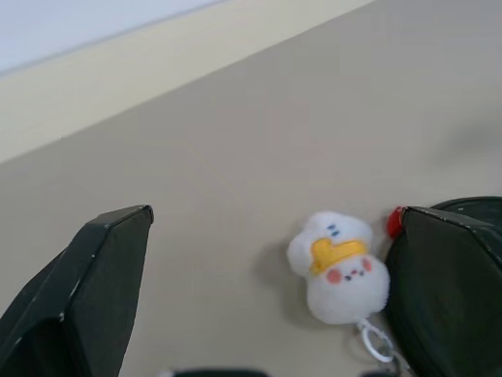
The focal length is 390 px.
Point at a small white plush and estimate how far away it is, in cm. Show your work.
Pixel: (339, 266)
Opposite edges: (315, 213), (362, 320)
Size in pixels = √((362 − 315)² + (320 − 213)²) = 117 px
Actual size ≈ 6.9 cm
Distance from the camera = focal length × actual size ÷ size in pixels = 390 × 6.9 ÷ 117 = 23.0 cm
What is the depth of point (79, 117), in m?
0.380
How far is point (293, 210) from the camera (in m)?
0.281
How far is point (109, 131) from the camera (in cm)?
36.0
